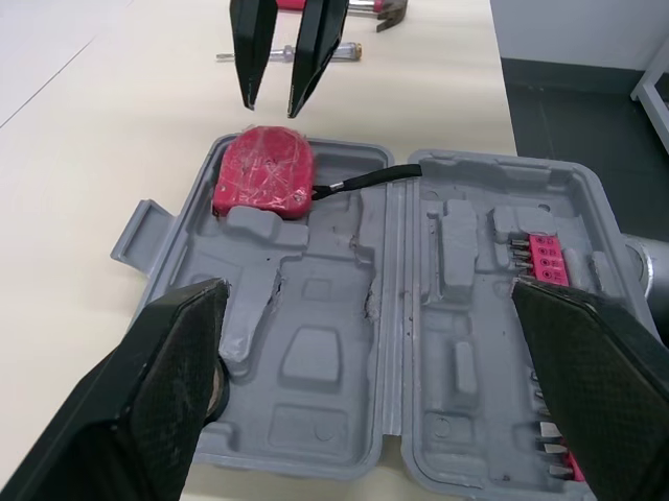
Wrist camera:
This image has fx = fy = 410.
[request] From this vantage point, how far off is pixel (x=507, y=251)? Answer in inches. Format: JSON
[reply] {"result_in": 9.2}
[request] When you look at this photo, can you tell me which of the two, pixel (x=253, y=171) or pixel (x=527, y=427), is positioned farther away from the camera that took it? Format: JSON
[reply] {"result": "pixel (x=253, y=171)"}
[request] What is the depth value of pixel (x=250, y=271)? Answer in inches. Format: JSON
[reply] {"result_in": 8.8}
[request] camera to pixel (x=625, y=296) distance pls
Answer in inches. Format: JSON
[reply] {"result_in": 8.2}
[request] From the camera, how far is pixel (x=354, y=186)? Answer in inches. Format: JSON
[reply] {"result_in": 10.0}
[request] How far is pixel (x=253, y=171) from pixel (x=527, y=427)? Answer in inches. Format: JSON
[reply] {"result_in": 7.8}
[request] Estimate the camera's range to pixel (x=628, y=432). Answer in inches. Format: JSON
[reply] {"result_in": 2.5}
